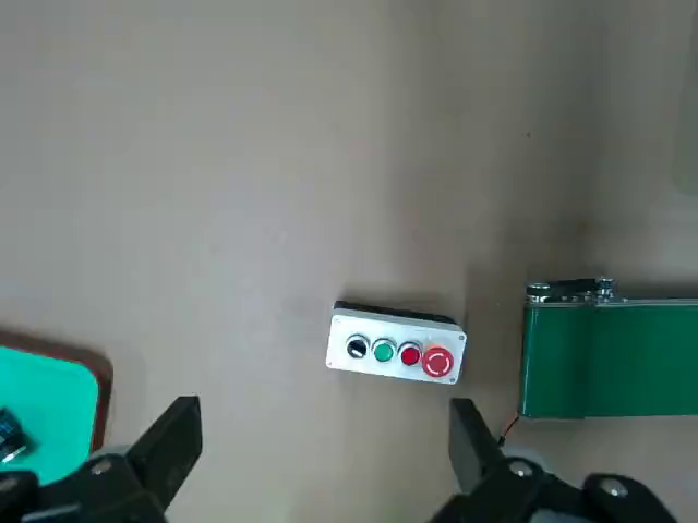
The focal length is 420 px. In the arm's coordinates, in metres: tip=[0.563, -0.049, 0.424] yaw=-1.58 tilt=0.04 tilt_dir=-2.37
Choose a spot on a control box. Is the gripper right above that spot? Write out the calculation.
Control box: at (395, 347)
Where the gripper would land: (341, 256)
Gap right in the picture ≈ 0.067 m
Gap up in the picture ≈ -0.105 m
Picture right, in the arm's axes = (cos(yaw), sin(yaw)) = (cos(-1.58), sin(-1.58)) = (-0.009, -1.000)
Picture up, in the arm's axes = (-sin(yaw), cos(yaw)) = (1.000, -0.009)
Move = gap right × picture right + gap up × picture up = 0.067 × (-0.009, -1.000) + (-0.105) × (1.000, -0.009) = (-0.106, -0.066) m
New position = tip + move = (0.563, -0.049) + (-0.106, -0.066) = (0.457, -0.115) m
Distance to move = √((-0.106)² + (-0.066)²) = 0.125 m
Lined up (within 0.02 m)? 0.125 ≥ 0.02, so no
